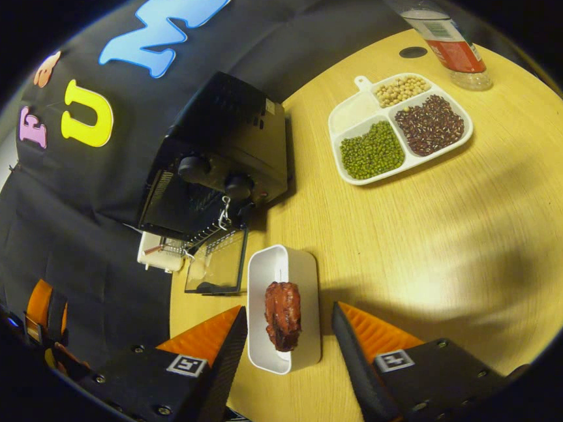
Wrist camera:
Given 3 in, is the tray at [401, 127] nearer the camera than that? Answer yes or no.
no
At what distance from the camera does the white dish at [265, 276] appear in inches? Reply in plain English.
Estimated at 9.5 in.
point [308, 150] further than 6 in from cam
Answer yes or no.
yes
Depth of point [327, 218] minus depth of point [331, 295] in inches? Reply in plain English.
That's about 1.7 in.
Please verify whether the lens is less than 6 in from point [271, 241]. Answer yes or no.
no
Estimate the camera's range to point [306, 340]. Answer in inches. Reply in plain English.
I'd say 6.3 in.
